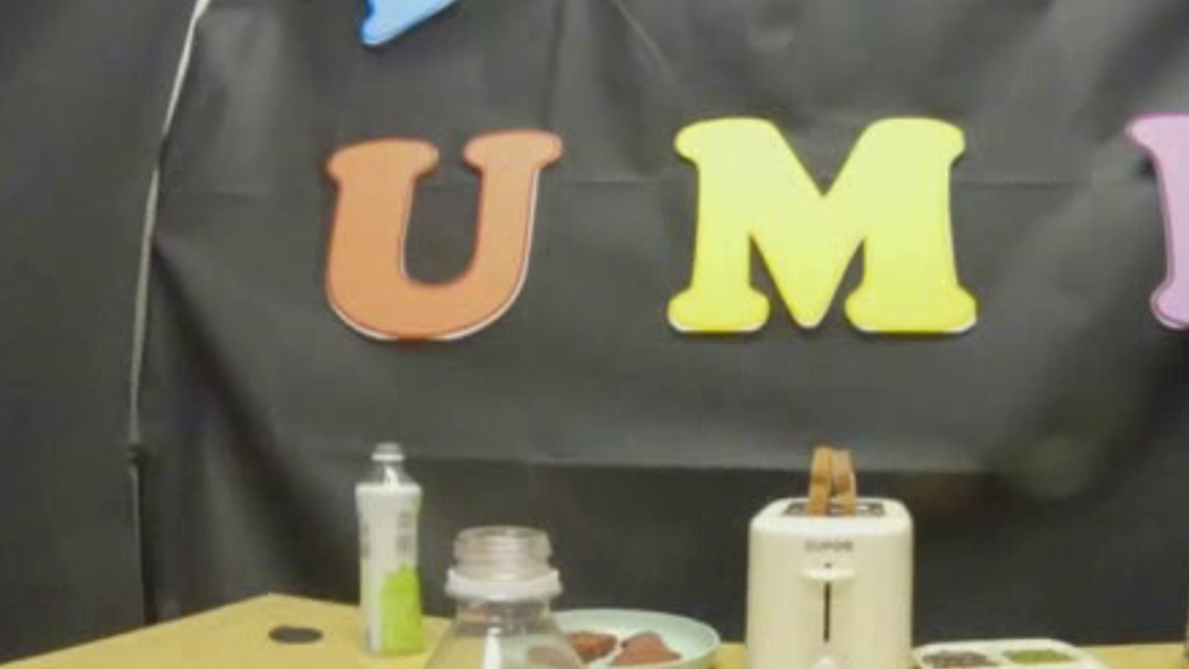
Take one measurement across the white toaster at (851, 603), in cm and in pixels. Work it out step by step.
Physical size ≈ 12.3 cm
Edge pixels: (746, 603), (911, 603)
Apparent size = 911 - 746 = 165 px
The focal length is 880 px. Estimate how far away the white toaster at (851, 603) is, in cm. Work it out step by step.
Distance = focal length * physical size / apparent size = 880 * 12.3 / 165 = 65.6 cm
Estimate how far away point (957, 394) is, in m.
0.922
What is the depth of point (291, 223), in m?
1.017
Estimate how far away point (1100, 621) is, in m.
0.884
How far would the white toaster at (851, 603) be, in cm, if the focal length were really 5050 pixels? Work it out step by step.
Distance = focal length * physical size / apparent size = 5050 * 12.3 / 165 = 376.5 cm
